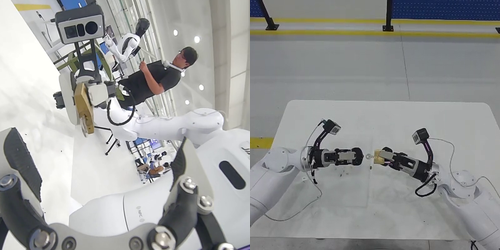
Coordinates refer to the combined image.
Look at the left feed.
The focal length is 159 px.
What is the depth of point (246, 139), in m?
0.356
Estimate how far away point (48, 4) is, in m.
3.693
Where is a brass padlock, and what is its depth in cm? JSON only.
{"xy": [81, 103], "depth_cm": 14.9}
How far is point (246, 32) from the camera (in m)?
2.952
